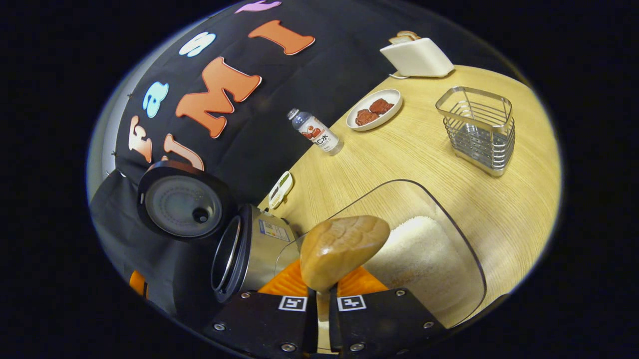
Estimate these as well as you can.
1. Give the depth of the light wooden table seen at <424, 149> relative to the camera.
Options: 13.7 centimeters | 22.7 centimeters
22.7 centimeters
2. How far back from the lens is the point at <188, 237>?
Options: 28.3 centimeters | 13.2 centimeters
28.3 centimeters
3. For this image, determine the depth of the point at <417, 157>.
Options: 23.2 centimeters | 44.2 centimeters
23.2 centimeters
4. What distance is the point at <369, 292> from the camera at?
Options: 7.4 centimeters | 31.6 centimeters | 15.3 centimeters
7.4 centimeters
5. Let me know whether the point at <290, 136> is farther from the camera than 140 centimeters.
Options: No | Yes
No
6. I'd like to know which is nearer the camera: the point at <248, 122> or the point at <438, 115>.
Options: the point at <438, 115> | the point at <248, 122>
the point at <438, 115>
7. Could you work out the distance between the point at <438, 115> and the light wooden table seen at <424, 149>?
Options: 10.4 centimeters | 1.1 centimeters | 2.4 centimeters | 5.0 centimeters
10.4 centimeters
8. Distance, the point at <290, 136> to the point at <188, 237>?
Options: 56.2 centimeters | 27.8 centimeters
56.2 centimeters
